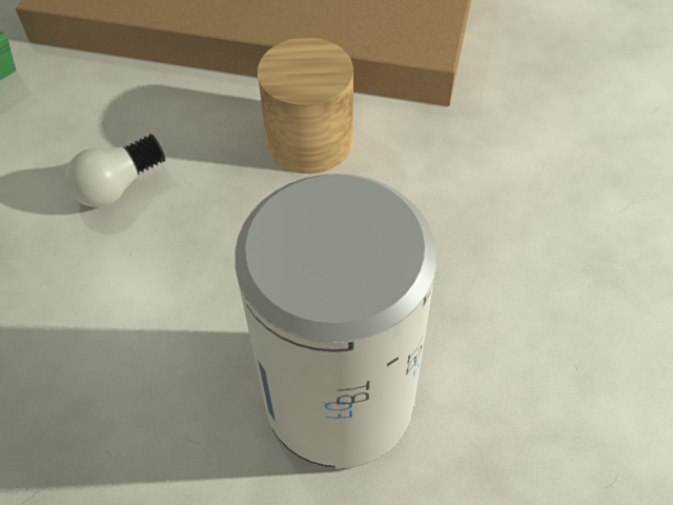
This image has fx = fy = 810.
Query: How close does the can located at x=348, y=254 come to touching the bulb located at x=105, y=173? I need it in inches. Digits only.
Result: 4.8
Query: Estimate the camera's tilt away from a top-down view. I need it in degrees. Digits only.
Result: 34
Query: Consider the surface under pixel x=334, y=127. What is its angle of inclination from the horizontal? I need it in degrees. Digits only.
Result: 90
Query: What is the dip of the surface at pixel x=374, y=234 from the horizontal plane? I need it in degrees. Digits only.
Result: 0
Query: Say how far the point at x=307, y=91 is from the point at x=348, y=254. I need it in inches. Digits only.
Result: 6.3
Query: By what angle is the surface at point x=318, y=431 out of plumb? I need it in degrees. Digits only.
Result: 0
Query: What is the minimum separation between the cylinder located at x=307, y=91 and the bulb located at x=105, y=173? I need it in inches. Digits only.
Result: 2.1
